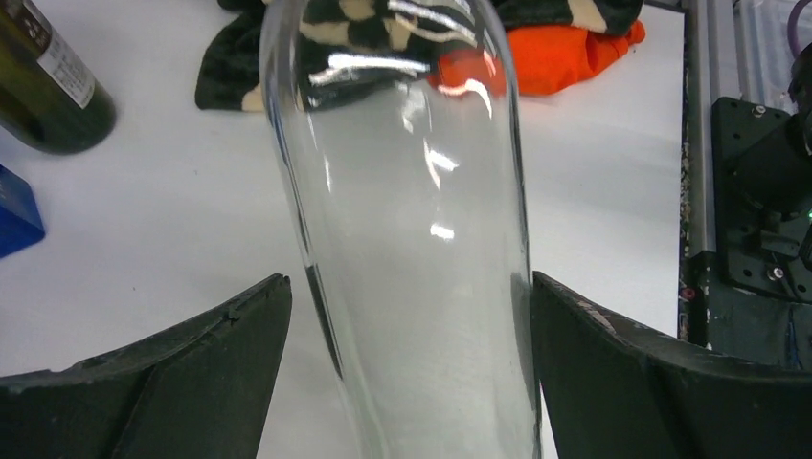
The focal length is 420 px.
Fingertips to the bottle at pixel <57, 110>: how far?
It's 32.2 centimetres.

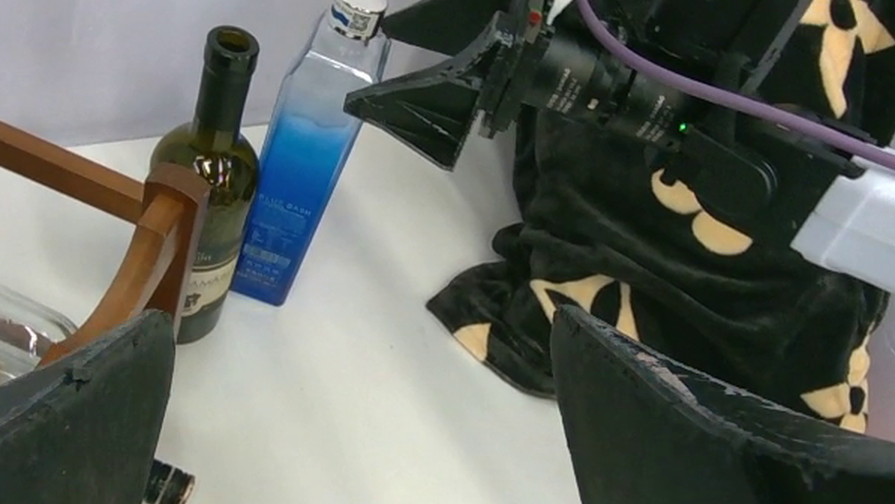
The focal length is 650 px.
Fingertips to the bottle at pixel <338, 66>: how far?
It's 29.2 centimetres.

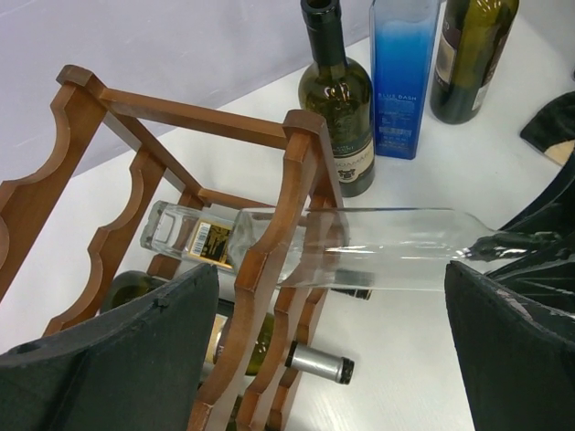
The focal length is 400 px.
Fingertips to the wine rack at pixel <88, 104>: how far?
It's 30.6 centimetres.

